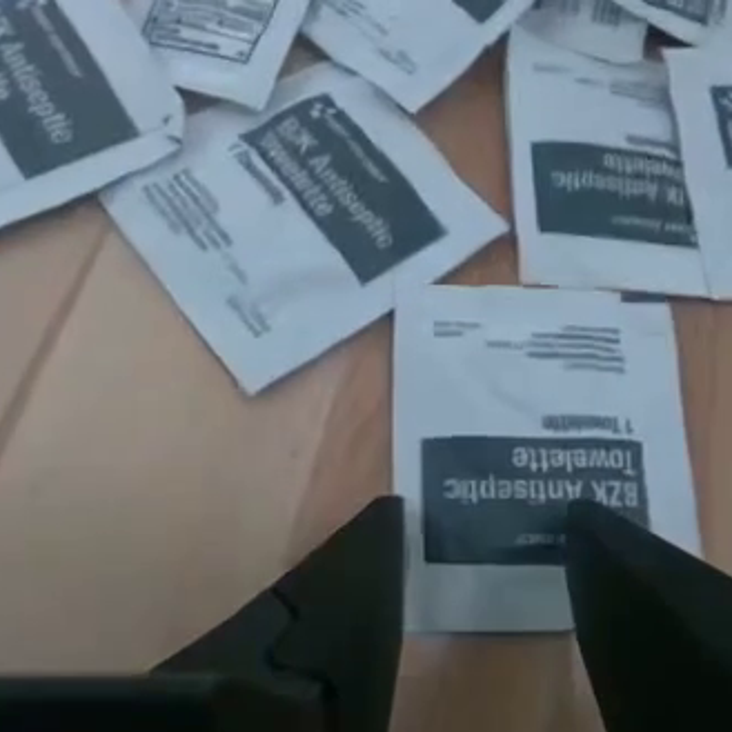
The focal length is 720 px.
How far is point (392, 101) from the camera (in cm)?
13.8
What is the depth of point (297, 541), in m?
0.108
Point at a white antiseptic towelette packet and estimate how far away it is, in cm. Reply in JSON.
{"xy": [537, 423], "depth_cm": 12.1}
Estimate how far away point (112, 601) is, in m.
0.101
